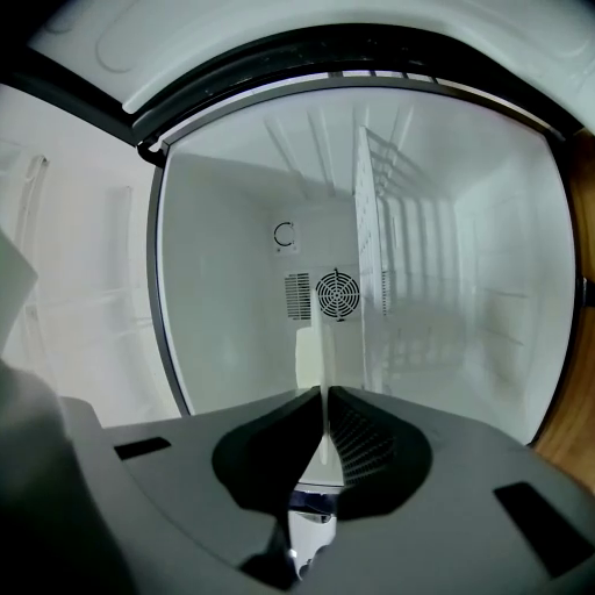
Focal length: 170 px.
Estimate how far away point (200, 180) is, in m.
0.184
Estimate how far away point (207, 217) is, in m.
0.204
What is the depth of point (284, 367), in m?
0.362
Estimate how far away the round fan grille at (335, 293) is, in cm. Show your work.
Real size ≈ 8.9 cm
Endpoints: (321, 279), (353, 311)
Apparent size = √((353 - 321)² + (311 - 279)²) = 45 px
Distance from the camera = focal length × real size / apparent size = 170 × 8.9 / 45 = 33.6 cm
